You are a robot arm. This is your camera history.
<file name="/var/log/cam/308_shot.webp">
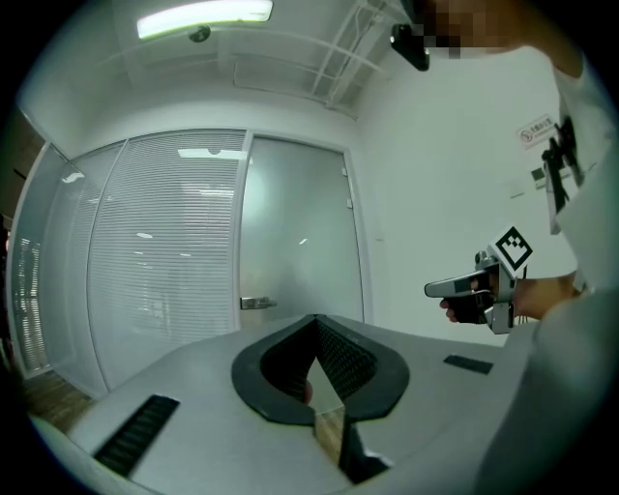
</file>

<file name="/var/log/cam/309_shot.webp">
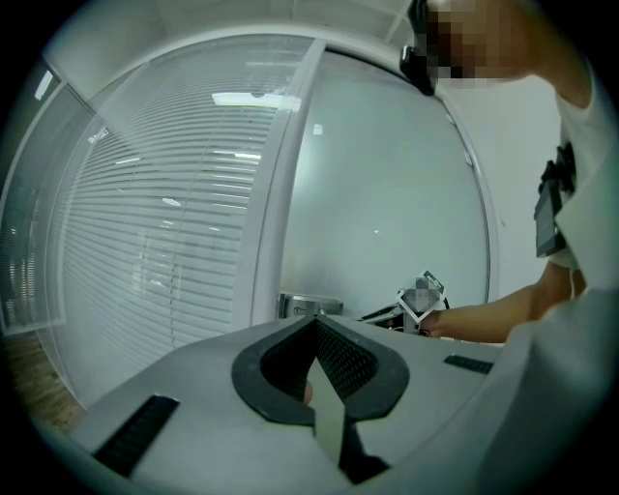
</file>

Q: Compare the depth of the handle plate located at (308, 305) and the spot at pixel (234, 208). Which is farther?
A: the handle plate located at (308, 305)
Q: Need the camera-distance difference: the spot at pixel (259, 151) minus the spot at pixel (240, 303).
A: ~1.4 in
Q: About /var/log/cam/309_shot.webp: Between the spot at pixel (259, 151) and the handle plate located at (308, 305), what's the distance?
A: ~13.2 in
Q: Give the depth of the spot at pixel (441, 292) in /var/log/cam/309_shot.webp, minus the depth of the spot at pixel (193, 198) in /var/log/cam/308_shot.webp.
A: -21.6 in
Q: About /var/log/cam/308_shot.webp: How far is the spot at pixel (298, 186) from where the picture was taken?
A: ~41.0 in
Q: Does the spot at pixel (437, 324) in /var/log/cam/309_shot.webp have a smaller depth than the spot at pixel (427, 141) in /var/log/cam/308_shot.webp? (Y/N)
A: Y
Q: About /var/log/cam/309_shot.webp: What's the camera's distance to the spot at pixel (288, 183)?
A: ~10.3 in
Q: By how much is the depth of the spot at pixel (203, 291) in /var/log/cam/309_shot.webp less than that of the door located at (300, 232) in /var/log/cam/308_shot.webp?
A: 29.6 in
